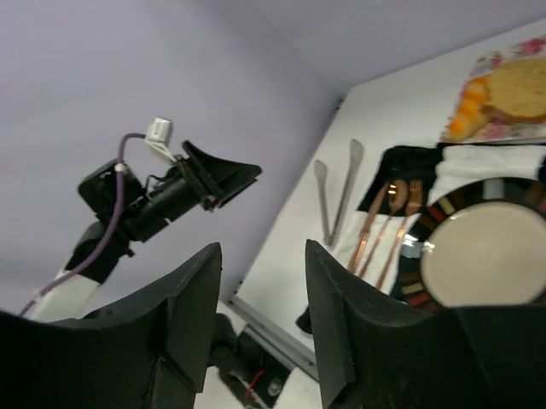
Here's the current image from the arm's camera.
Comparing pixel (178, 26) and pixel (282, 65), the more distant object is pixel (282, 65).
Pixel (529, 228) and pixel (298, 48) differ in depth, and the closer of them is pixel (529, 228).
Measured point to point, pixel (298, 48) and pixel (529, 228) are 80.6 cm apart.
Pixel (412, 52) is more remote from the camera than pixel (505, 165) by 34.5 cm.
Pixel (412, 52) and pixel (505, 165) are 46.7 cm apart.
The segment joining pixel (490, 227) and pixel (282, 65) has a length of 73.7 cm.
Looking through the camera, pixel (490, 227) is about 43.4 cm away.
